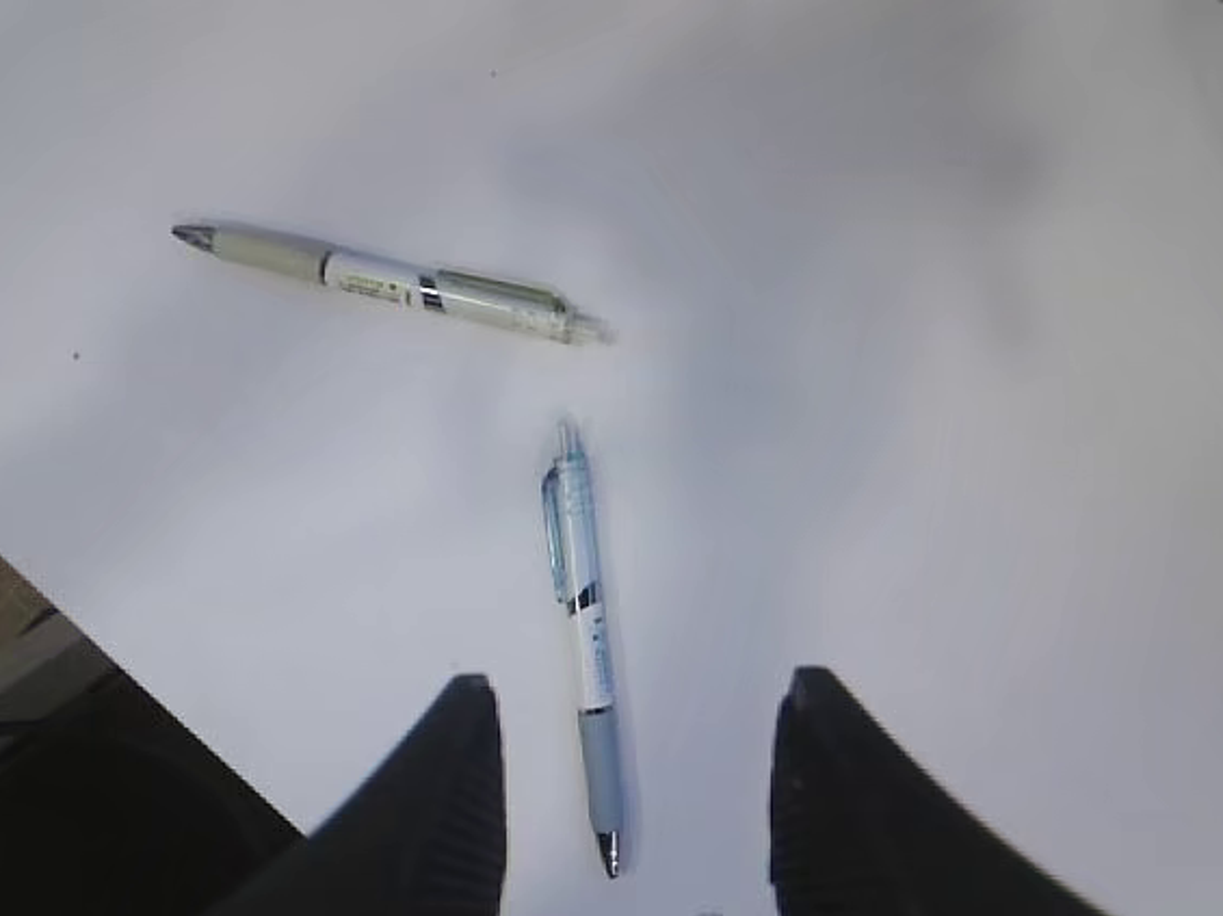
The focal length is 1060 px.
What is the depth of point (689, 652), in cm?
35.5
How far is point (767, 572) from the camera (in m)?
0.353
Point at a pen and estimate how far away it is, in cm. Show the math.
Pixel: (566, 496)
Endpoints: (558, 433), (616, 875)
Span in the image = sqrt((616 - 558)^2 + (875 - 433)^2) = 446 px
True span: about 14.7 cm
Distance from the camera = focal length * true span / span in the image = 1060 * 14.7 / 446 = 34.9 cm
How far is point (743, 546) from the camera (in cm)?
35.4
